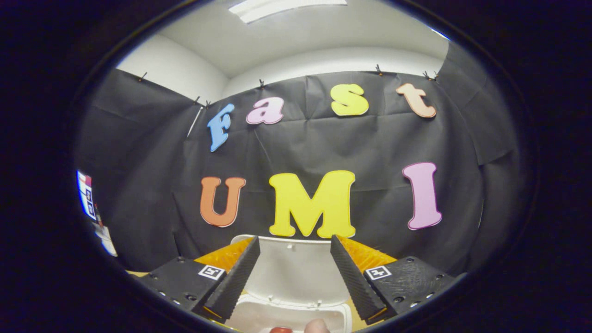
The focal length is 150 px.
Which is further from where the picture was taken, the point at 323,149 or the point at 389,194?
the point at 323,149

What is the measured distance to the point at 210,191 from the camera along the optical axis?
690 mm

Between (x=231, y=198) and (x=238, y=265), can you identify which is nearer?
(x=238, y=265)

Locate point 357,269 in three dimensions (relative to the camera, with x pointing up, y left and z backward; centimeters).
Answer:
(-7.6, -4.0, -7.2)

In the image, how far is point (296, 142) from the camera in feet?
2.074

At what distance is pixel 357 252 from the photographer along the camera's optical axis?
100 mm

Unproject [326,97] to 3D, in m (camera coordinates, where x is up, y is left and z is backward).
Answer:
(0.440, -0.149, -0.667)

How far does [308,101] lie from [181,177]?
960 mm

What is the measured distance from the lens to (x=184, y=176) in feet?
2.484

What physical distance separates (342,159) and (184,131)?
1.146m

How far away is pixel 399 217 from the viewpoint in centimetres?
41.5

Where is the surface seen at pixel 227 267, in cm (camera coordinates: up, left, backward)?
(-7.9, 5.1, -7.7)

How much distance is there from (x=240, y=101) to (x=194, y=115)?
48.7cm

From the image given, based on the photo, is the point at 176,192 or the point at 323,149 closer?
the point at 323,149

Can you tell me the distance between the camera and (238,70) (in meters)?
1.437

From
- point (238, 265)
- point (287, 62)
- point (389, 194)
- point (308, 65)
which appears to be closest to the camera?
point (238, 265)

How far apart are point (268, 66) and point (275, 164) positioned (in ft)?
5.130

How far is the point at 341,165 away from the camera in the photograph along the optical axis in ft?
1.803

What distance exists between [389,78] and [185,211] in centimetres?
149.8

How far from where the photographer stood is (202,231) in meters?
0.630

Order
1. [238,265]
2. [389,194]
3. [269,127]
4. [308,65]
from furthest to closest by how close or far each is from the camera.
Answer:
[308,65] > [269,127] > [389,194] > [238,265]

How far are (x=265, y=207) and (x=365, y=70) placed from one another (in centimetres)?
101.9

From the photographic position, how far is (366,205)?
1.555 feet
